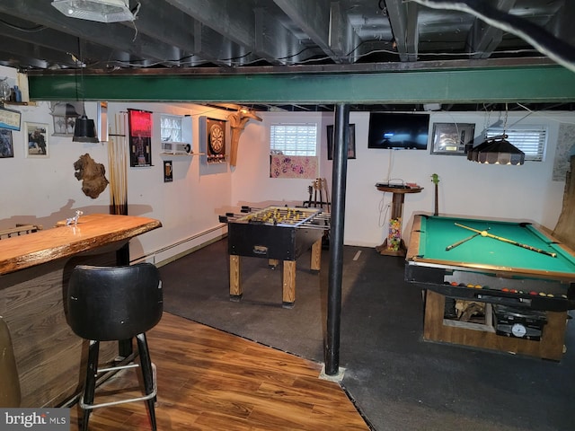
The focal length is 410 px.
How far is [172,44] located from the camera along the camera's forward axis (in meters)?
2.22

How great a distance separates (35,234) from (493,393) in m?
3.14

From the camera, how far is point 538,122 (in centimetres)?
599

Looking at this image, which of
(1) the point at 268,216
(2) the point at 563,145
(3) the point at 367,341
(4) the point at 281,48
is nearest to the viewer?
(4) the point at 281,48

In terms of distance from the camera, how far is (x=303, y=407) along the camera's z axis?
2.66 meters

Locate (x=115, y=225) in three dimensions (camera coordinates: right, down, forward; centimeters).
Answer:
(-108, 7, 255)

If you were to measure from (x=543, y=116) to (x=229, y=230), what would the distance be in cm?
493

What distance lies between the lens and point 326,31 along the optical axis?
2092mm

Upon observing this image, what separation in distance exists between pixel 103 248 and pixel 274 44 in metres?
1.71

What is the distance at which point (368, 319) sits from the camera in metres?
4.08

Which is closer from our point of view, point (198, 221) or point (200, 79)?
point (200, 79)

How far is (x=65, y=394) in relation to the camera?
8.42ft

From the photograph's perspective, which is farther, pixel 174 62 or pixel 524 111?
pixel 524 111

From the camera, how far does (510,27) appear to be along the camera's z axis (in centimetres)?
64

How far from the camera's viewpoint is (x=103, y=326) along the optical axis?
2059 millimetres

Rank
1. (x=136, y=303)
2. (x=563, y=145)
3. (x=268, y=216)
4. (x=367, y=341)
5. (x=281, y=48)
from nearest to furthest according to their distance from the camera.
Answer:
(x=136, y=303) < (x=281, y=48) < (x=367, y=341) < (x=268, y=216) < (x=563, y=145)

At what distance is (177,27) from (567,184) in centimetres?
588

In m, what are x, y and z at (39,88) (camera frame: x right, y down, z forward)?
(-1.98, -1.02, 3.24)

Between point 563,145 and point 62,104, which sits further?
point 563,145

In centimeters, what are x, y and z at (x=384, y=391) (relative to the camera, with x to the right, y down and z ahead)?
(69, 124, 286)

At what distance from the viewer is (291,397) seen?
2760 millimetres

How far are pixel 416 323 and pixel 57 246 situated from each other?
3.25m

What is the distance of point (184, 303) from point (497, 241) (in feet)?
10.6
